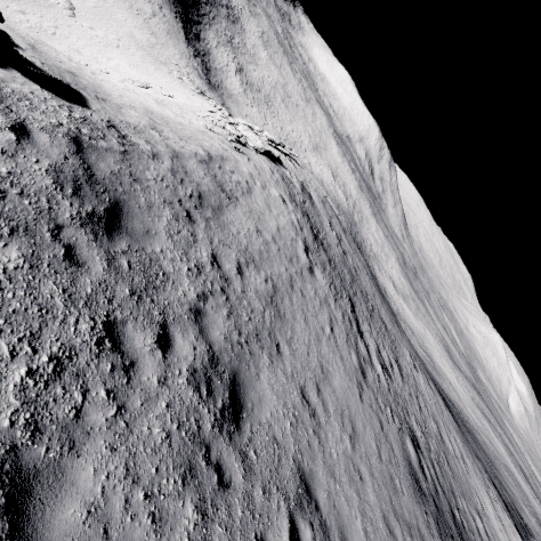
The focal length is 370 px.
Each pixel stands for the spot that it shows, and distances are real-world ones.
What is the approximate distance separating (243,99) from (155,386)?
81139 millimetres

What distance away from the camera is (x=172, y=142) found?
11406mm

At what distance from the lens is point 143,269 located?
6538mm

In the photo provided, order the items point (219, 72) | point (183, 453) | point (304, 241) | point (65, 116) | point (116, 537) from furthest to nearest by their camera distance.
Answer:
point (219, 72) > point (304, 241) > point (65, 116) > point (183, 453) > point (116, 537)

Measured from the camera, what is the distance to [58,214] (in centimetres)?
542

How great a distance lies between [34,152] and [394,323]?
27.0 metres

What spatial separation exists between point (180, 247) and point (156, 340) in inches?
105

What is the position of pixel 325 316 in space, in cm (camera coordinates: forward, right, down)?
(1448, 211, 178)

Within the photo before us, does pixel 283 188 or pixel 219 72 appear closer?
pixel 283 188

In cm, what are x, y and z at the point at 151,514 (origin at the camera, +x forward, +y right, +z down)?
(448, -147, 297)

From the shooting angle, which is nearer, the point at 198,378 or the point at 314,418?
the point at 198,378

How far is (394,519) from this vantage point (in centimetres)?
1066

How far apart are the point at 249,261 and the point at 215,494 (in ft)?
20.8

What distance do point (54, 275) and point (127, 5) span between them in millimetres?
63941

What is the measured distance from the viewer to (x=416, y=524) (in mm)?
11906

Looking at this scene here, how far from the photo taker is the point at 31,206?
5.05 m

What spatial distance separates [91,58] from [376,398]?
4303cm

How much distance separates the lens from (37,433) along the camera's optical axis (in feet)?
12.4

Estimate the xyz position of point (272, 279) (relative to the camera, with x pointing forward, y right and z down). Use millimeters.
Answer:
(11631, 20, 257)

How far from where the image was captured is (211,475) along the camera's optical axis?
562 cm

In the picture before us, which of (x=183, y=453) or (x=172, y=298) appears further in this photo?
(x=172, y=298)

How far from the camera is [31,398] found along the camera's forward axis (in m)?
3.88

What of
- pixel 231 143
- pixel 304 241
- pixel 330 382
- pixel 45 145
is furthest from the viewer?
pixel 231 143
